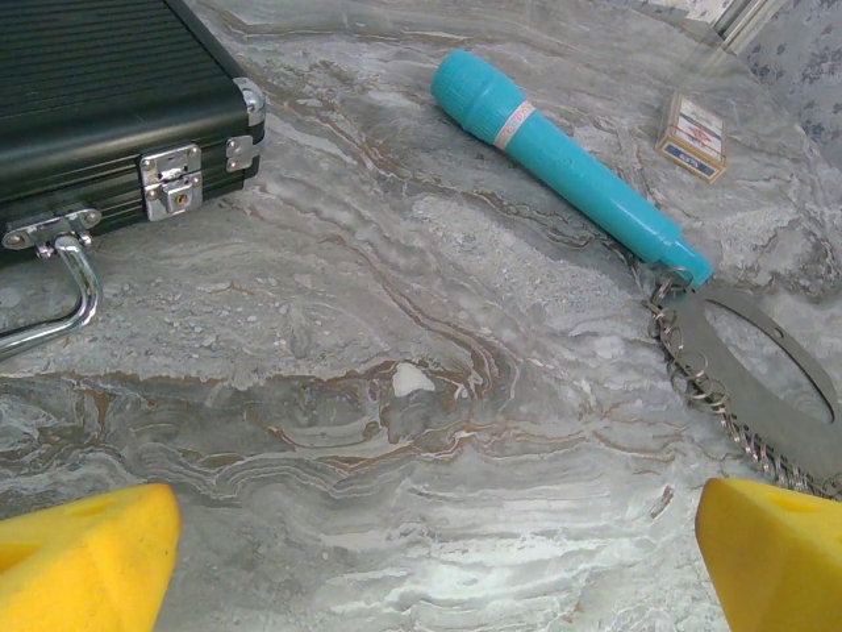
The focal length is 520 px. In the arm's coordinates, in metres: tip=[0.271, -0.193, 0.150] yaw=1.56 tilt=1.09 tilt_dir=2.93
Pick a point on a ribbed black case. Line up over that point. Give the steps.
Ribbed black case: at (112, 82)
Going straight down, the gripper lands at: (314, 595)
Offset right in the image ≈ -0.117 m
Offset up in the image ≈ 0.175 m
Image right, in the arm's axes = (cos(yaw), sin(yaw)) = (cos(1.56), sin(1.56)) = (0.011, 1.000)
Image up, in the arm's axes = (-sin(yaw), cos(yaw)) = (-1.000, 0.011)
Move = offset right × image right + offset up × image up = -0.117 × (0.011, 1.000) + 0.175 × (-1.000, 0.011) = (-0.176, -0.115) m
Goal = tip + move = (0.271, -0.193) + (-0.176, -0.115) = (0.095, -0.308) m
Distance to move = √((-0.176)² + (-0.115)²) = 0.210 m
Lined up to begin with (within 0.02 m)? 0.210 ≥ 0.02, so no
